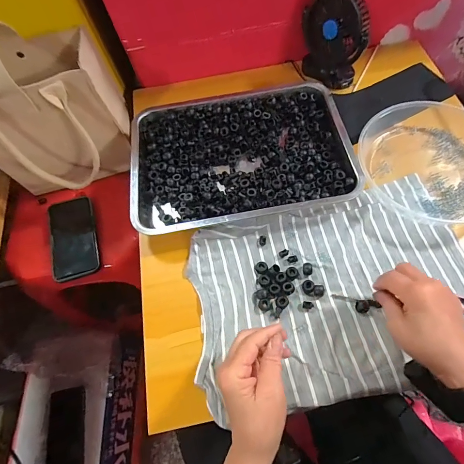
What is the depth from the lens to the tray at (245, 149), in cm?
51.8
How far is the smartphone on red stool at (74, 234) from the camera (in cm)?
57.2
